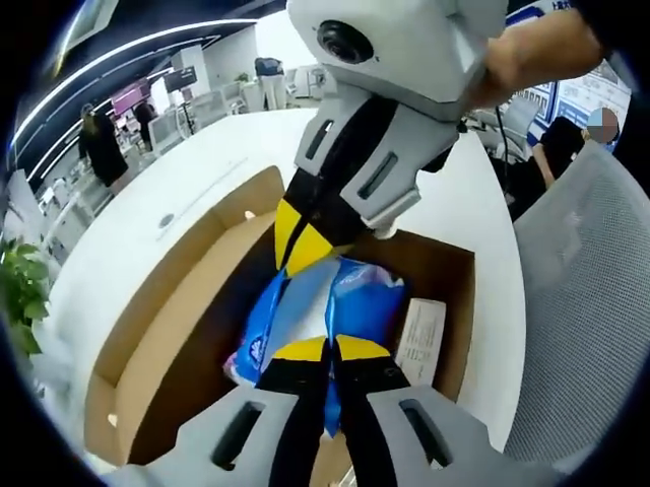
Q1. Relative to the camera, is the white printed carton at (420, 333) nearer than the white round table at (203, 167)?
A1. Yes.

Q2. Tell me the distance from the viewpoint to point (286, 376). A rough figure will do. Write numbers in words.
A2. Sixty-eight millimetres.

Q3. Depth-wise, which is further back, point (241, 89) or point (432, 284)?
A3. Point (241, 89).

Q4. nearer the camera? point (335, 106) or point (493, 280)
A4. Point (335, 106).

Q5. What's the straight distance from the white printed carton at (420, 333) over to point (493, 280)? A rough figure will do. Write numbers in words.
A5. One hundred sixty-two millimetres.

Q6. Given 900 millimetres, is point (236, 164) nearer the camera than that?
A6. Yes.

Q7. what's the real distance point (272, 314) to the white round table at (203, 167)
A rough figure will do. Write numbers in words.
A7. Five hundred eighteen millimetres.

